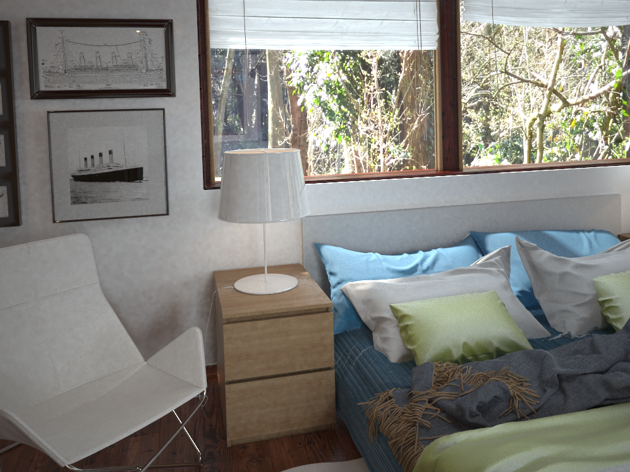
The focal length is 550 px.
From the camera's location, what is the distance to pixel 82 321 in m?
2.22

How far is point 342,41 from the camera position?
276cm

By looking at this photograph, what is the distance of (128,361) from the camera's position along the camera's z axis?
88.3 inches

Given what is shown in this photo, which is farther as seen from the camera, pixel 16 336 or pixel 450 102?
pixel 450 102

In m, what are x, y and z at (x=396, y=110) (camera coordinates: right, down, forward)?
(0.45, -0.68, 2.94)

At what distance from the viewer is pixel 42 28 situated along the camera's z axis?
2.30 m

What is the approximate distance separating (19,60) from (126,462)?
1703mm

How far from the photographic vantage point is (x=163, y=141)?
2558mm

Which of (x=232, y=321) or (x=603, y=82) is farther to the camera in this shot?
(x=603, y=82)

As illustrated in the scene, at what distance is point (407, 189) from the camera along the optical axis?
290 cm

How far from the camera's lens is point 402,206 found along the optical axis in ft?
9.54

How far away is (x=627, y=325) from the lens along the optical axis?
209 centimetres

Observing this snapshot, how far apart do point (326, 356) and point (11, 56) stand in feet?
6.04

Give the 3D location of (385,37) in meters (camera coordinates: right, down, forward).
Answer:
(0.37, -1.04, 2.78)

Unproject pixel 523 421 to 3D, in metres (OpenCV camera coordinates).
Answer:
(0.58, 0.51, 1.65)

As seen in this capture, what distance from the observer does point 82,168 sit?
2467mm

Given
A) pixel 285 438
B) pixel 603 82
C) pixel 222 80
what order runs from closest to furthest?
pixel 285 438 → pixel 222 80 → pixel 603 82

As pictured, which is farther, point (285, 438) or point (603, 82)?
point (603, 82)

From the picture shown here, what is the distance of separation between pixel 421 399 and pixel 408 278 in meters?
0.71

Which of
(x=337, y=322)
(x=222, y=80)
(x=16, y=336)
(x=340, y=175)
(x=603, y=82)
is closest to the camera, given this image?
(x=16, y=336)

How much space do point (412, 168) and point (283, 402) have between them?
1.42 meters

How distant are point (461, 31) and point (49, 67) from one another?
2.12 meters

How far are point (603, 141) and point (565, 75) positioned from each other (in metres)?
0.48
